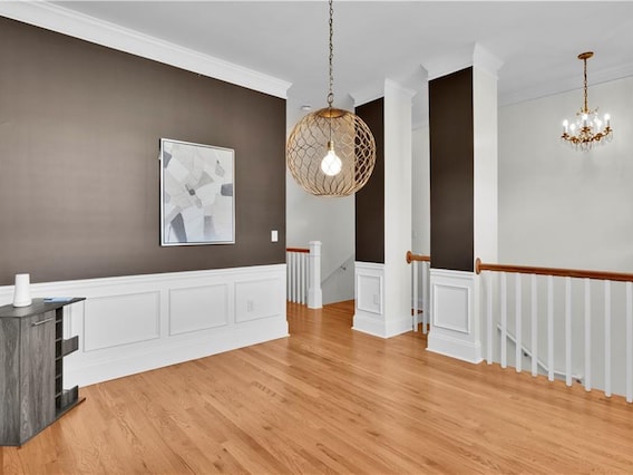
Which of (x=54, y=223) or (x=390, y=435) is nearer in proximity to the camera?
(x=390, y=435)

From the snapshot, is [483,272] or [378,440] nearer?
[378,440]

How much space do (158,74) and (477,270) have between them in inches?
137

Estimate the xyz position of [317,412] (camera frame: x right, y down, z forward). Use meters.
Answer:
(0.01, 1.18, 2.49)

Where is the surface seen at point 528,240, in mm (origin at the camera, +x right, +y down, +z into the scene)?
(2725, 36, 4688)

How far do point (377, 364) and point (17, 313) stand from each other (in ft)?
8.95

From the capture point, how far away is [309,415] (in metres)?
2.44

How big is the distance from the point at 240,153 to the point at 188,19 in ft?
4.23

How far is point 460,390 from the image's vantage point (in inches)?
111

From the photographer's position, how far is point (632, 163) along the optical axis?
387 centimetres

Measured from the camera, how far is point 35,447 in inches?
83.6

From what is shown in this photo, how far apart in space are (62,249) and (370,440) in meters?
2.63

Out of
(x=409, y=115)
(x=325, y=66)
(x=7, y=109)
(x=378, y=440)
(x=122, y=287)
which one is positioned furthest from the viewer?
(x=409, y=115)

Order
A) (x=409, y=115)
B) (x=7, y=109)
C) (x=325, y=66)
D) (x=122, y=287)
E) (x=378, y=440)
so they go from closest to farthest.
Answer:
(x=378, y=440) < (x=7, y=109) < (x=122, y=287) < (x=325, y=66) < (x=409, y=115)

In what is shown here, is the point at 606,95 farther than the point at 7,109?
Yes

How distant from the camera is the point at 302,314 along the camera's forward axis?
541 cm

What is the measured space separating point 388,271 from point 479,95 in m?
2.08

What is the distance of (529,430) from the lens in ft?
7.33

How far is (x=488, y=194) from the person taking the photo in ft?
12.0

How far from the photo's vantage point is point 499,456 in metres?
1.98

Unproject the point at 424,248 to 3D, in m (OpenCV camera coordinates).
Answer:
(1.72, 0.17, 5.87)

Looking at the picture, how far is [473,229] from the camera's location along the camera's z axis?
352 cm

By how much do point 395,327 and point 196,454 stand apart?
2.84 meters
